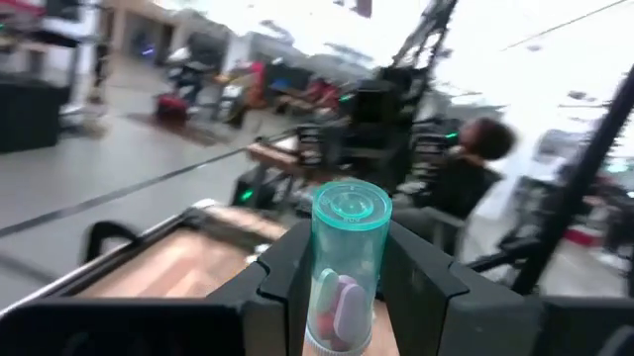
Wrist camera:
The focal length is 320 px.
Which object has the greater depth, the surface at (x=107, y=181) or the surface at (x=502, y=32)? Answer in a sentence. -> Looking at the surface at (x=107, y=181) and the surface at (x=502, y=32), the one further back is the surface at (x=502, y=32).
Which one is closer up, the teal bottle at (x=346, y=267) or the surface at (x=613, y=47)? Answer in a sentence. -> In this photo, of the teal bottle at (x=346, y=267) and the surface at (x=613, y=47), the one closer to the camera is the teal bottle at (x=346, y=267).
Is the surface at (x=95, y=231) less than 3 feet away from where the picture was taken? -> Yep
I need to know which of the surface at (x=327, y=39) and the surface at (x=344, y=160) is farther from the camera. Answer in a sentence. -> Between the surface at (x=344, y=160) and the surface at (x=327, y=39), the one that lies farther from the camera is the surface at (x=327, y=39).
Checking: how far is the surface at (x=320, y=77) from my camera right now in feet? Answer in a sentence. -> Relative to the camera, the surface at (x=320, y=77) sits at a depth of 16.6 feet.
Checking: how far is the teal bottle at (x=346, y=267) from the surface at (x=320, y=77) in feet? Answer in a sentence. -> The teal bottle at (x=346, y=267) and the surface at (x=320, y=77) are 17.1 feet apart.
